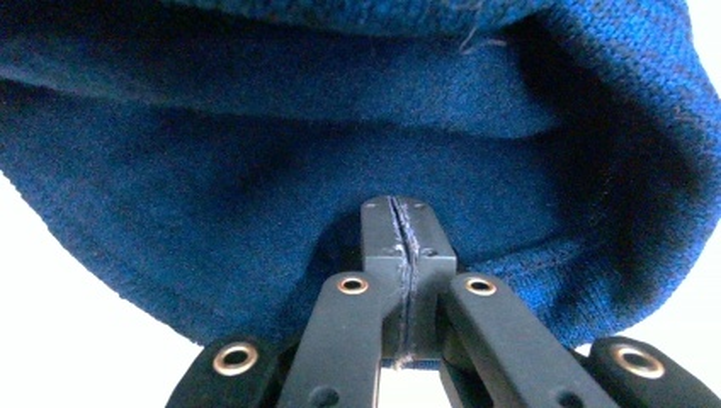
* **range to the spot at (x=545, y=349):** 5.8 cm
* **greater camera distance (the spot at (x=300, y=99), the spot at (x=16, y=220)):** The spot at (x=16, y=220)
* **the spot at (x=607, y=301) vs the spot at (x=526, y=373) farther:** The spot at (x=607, y=301)
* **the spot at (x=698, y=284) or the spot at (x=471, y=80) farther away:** The spot at (x=698, y=284)
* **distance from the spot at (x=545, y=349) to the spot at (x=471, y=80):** 8.1 cm
